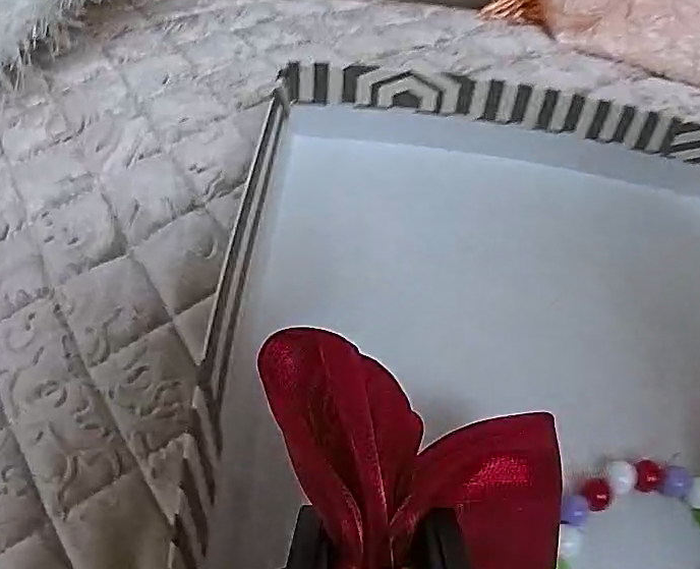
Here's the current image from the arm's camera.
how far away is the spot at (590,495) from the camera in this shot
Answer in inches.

6.1 in

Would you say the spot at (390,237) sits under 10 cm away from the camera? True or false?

False

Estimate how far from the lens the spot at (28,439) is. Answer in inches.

6.6 in

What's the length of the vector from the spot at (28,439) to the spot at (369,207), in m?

0.135 m

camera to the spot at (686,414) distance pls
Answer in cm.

17.5 cm

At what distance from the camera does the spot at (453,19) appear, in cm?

32.8 cm

